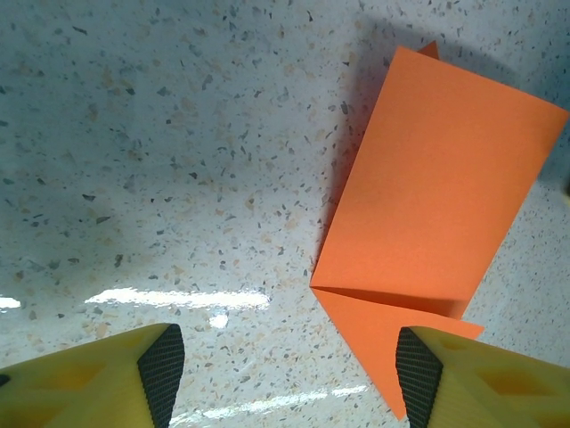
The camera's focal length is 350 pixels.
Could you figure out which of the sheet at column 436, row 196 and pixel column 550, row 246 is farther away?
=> Pixel column 550, row 246.
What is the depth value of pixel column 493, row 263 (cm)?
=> 22.5 cm.
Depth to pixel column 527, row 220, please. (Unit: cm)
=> 23.2 cm.
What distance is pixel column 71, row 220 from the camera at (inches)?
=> 3.9 in.
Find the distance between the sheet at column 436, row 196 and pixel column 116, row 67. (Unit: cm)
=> 12.8 cm.
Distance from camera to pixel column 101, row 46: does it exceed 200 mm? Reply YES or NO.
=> NO.
